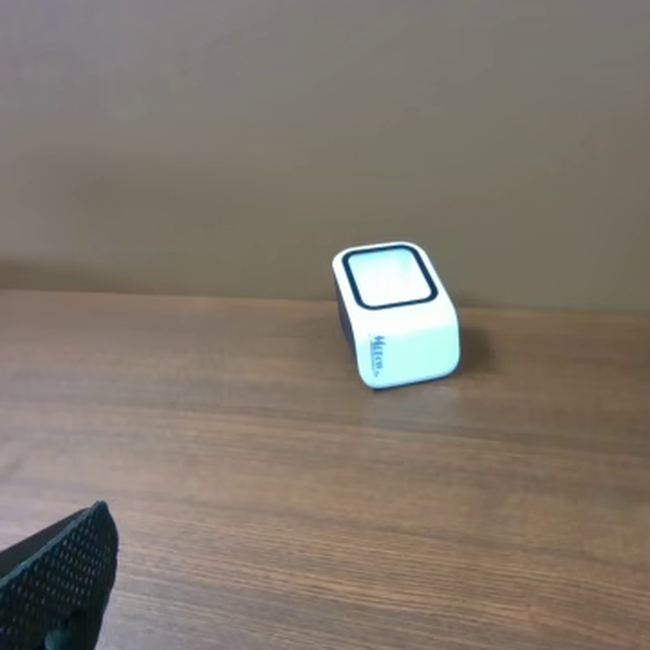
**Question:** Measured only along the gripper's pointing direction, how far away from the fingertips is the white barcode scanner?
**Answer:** 0.369 m or so.

